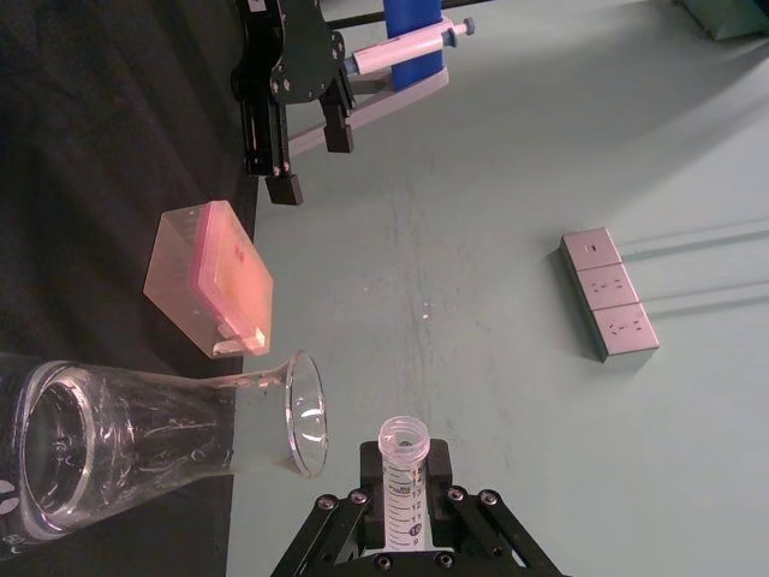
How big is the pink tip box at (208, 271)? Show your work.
True size ≈ 12.9 cm
Edge pixels: (208, 203), (208, 355)
Size in pixels = 355 - 203 = 152 px
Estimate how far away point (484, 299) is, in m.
0.880
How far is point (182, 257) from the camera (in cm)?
34.6
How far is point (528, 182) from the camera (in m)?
1.006
